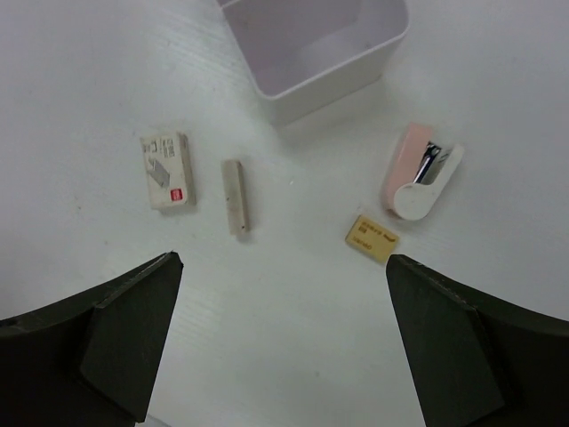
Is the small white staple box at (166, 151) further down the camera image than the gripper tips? No.
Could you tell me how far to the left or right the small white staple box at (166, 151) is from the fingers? It's 84 millimeters to the left.
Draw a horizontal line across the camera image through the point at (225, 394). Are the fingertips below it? No.
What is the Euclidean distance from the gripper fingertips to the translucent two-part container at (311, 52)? Close to 180 millimeters.
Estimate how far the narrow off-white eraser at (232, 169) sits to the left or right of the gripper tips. About 35 millimeters to the left.
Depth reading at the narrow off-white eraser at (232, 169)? Roughly 248 millimeters from the viewpoint.
